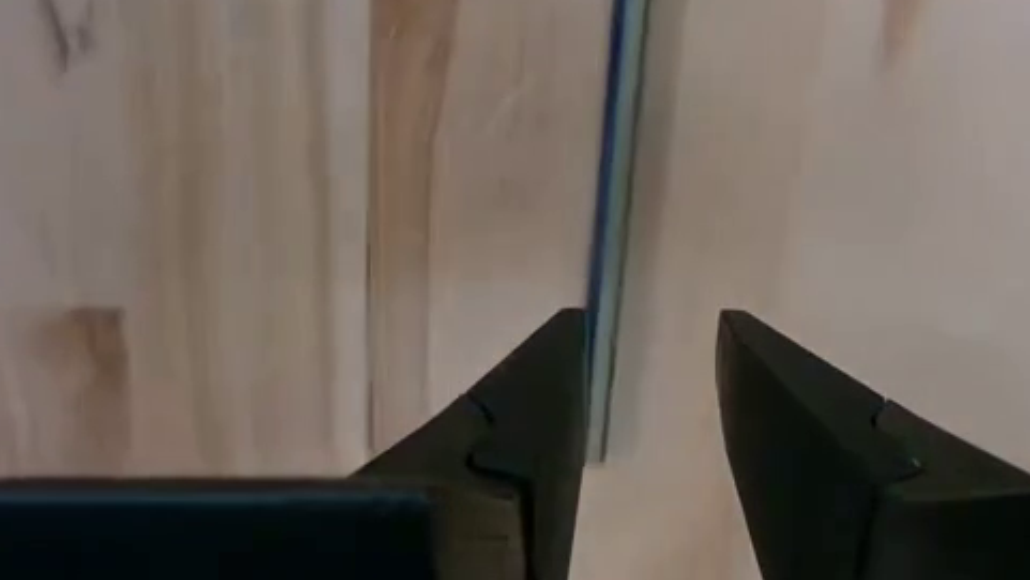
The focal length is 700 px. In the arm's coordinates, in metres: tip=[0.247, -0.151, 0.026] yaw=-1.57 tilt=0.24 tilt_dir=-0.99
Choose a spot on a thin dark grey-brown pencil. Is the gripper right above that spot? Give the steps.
Thin dark grey-brown pencil: at (617, 135)
Going straight down, the gripper lands at: (607, 269)
Error right in the picture ≈ 0.002 m
Error up in the picture ≈ 0.029 m
Picture right, in the arm's axes = (cos(yaw), sin(yaw)) = (cos(-1.57), sin(-1.57)) = (0.001, -1.000)
Picture up, in the arm's axes = (-sin(yaw), cos(yaw)) = (1.000, 0.001)
Move = error right × picture right + error up × picture up = 0.002 × (0.001, -1.000) + 0.029 × (1.000, 0.001) = (0.029, -0.002) m
Goal = tip + move = (0.247, -0.151) + (0.029, -0.002) = (0.276, -0.153) m
Length of the move = √(0.029² + (-0.002)²) = 0.029 m
Lined up (within 0.02 m)? 0.029 ≥ 0.02, so no
